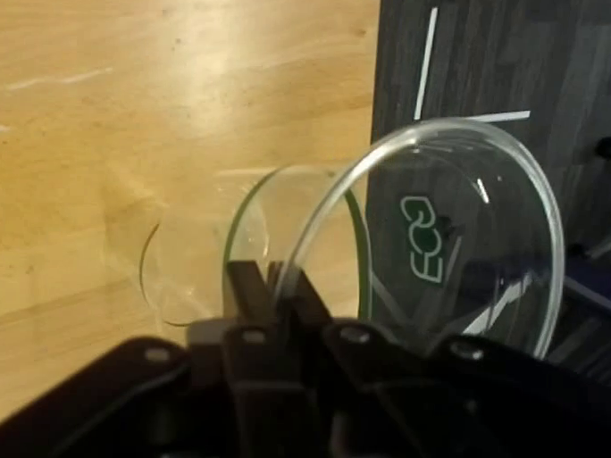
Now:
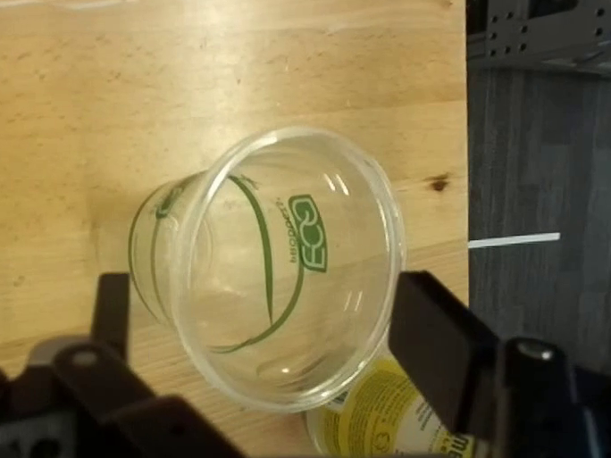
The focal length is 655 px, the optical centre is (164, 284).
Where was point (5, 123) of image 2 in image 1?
[19, 168]
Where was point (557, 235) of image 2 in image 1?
[528, 113]
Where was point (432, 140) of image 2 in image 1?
[341, 140]
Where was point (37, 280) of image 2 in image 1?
[41, 269]
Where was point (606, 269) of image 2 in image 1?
[570, 146]
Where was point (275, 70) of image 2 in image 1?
[216, 105]
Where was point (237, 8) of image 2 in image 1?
[188, 63]
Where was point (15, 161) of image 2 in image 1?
[26, 192]
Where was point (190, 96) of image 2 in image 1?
[151, 132]
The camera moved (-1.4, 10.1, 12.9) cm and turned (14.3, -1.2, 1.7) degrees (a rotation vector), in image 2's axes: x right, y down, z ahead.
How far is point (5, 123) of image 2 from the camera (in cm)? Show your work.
Match in image 1: (19, 168)
Lens distortion: small
Without the rotation = (19, 168) rotated by (-14.3, 1.2, -1.7) degrees = (34, 337)
Shift in y = 337 − 123 = 214 px
Pixels from centre = 337 − 284 = 53 px
Depth = (focal length × move down − pixels from centre × move ahead) ÷ shift = (655 × 10.1 − 53 × 12.9) ÷ 214 = (6615.5 − 683.7) ÷ 214 = 5931.8 ÷ 214 = 27.7 cm
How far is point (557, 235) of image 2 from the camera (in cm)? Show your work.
Match in image 1: (528, 113)
Lens distortion: small
Without the rotation = (528, 113) rotated by (-14.3, 1.2, -1.7) degrees = (530, 269)
Shift in y = 269 − 235 = 34 px
Pixels from centre = 269 − 284 = -15 px
Depth = (focal length × move down − pixels from centre × move ahead) ÷ shift = (655 × 10.1 − (-15) × 12.9) ÷ 34 = (6615.5 − (-193.5)) ÷ 34 = 6809 ÷ 34 = 200.3 cm
